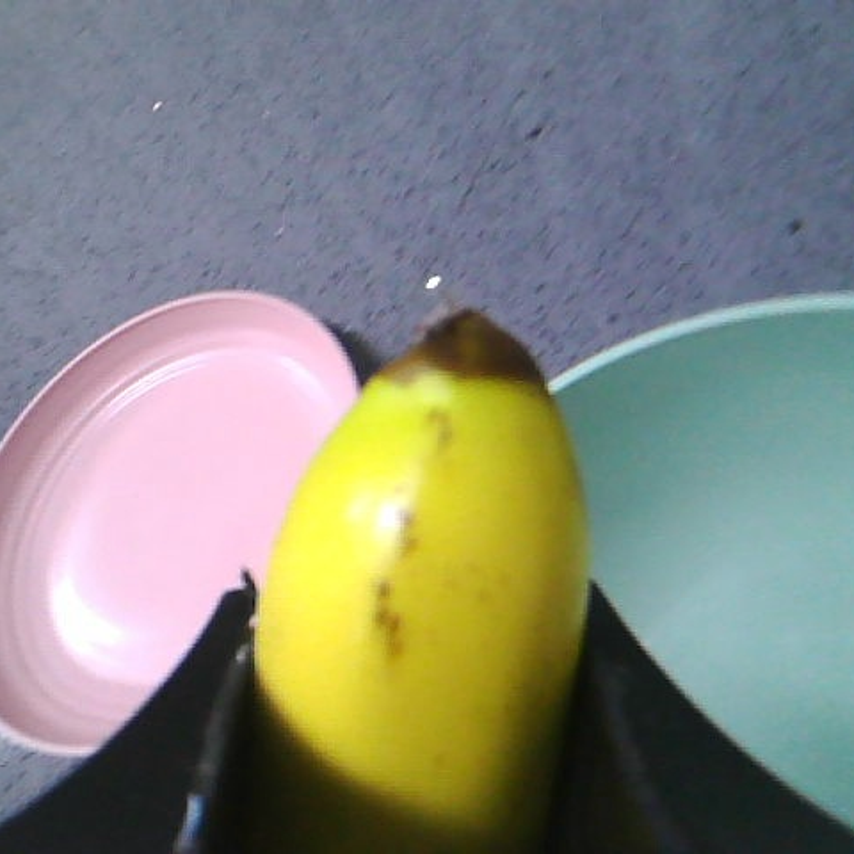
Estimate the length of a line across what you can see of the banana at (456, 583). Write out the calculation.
Real size: about 3.2 cm
Edges: (267, 578), (585, 588)
Size in the image = sqrt((585 - 267)^2 + (588 - 578)^2) = 318 px
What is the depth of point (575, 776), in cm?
8.6
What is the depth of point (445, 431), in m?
0.082
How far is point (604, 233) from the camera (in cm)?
36.6
